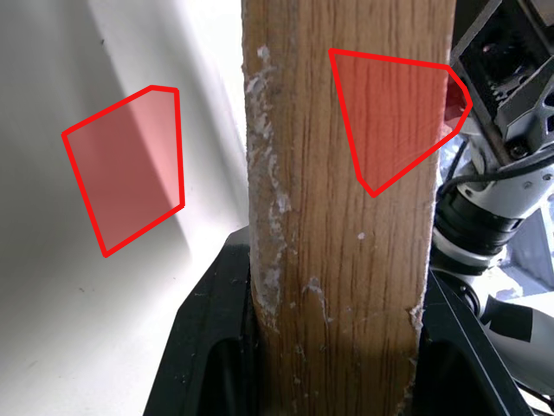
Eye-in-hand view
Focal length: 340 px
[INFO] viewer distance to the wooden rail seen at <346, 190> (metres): 0.057
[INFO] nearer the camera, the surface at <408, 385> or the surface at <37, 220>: surface at <408, 385>
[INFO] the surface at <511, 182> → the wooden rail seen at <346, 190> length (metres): 0.240
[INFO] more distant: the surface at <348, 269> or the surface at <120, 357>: surface at <120, 357>
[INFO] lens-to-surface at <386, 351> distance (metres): 0.061
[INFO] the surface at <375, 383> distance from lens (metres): 0.062
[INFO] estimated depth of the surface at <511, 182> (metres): 0.240
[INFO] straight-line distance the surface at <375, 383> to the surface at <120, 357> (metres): 0.092
